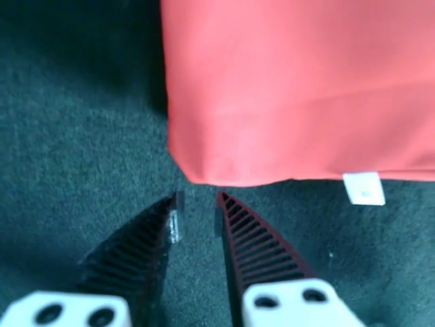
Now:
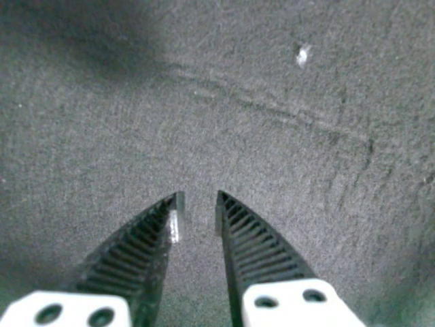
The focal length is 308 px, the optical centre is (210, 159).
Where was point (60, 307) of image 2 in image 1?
on the gripper
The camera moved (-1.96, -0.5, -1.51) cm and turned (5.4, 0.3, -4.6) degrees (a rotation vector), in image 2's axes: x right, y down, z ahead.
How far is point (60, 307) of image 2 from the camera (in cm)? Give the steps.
Same point in image 1: it moves with the camera, so can't triangulate
Depth ≈ 7.1 cm
